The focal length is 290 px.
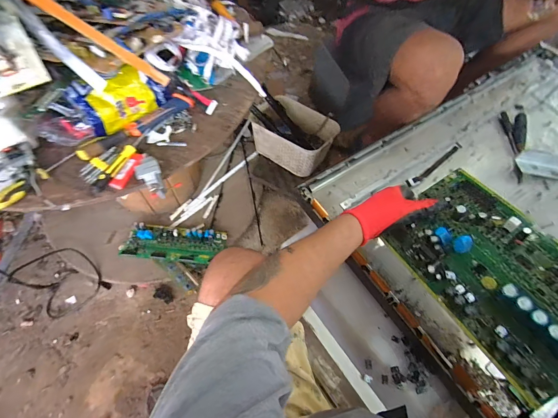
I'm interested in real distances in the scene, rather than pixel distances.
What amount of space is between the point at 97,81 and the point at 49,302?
744 mm

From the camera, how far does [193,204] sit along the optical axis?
3.220 ft

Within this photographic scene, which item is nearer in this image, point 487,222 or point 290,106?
point 487,222

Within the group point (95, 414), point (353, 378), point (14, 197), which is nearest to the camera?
point (14, 197)

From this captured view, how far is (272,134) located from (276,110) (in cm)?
11.0

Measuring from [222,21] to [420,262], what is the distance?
546mm

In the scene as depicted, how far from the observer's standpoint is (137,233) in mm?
895

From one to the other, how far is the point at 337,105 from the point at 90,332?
1076mm

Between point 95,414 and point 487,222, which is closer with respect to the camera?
point 487,222

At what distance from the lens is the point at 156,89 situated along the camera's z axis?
1.719ft

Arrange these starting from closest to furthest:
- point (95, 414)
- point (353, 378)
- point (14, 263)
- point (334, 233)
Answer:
point (334, 233) < point (353, 378) < point (95, 414) < point (14, 263)

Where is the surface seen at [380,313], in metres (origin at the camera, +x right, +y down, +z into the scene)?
(0.198, 0.204, 0.574)

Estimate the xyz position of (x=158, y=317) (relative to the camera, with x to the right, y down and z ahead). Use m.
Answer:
(-0.355, 0.322, 0.865)

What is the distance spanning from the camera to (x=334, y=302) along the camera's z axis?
1.969ft

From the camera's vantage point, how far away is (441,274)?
0.424 metres

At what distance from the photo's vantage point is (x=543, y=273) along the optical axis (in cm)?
40.2

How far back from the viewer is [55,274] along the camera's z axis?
89.0 cm

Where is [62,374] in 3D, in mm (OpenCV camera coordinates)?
(-579, 441, 781)

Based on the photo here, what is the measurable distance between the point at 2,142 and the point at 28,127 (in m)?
0.044

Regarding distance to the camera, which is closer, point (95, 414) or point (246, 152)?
point (95, 414)

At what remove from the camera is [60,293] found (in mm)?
859

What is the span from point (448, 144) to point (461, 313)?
1.650 ft

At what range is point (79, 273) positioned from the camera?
2.904 feet
